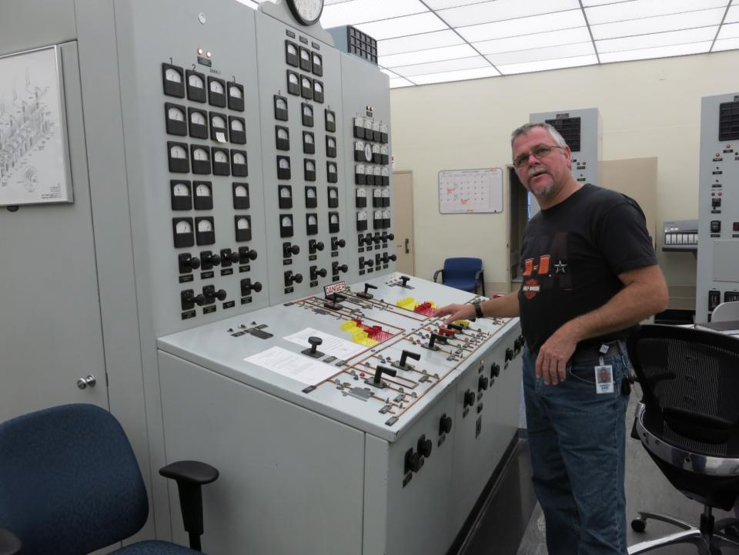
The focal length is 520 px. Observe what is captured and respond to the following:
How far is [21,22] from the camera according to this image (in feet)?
5.90

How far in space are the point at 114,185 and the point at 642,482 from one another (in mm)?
2803

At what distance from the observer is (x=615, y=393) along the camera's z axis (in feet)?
5.28

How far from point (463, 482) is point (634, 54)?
16.9 feet

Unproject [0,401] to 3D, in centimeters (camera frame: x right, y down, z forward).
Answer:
(-147, 49, 209)

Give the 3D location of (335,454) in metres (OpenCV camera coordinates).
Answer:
(-0.10, 0.49, 1.46)

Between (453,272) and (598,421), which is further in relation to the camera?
(453,272)

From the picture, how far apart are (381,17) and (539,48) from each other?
71.4 inches

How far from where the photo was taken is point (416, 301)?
2.71 metres

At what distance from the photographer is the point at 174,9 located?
1.74 metres

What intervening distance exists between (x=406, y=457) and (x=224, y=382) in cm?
59

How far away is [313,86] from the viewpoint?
244 cm

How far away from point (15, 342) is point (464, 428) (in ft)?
5.84

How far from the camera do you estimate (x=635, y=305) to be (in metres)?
1.48

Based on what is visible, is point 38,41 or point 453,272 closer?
point 38,41

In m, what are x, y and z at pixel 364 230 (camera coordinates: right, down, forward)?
(-0.03, -0.26, 2.92)

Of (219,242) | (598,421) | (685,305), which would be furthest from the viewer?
(685,305)

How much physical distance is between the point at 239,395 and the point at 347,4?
11.5ft

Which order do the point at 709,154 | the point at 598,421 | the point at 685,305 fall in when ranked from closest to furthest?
1. the point at 598,421
2. the point at 709,154
3. the point at 685,305

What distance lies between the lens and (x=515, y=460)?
3029 millimetres

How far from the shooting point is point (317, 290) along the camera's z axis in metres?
2.51

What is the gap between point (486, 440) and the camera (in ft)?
8.16
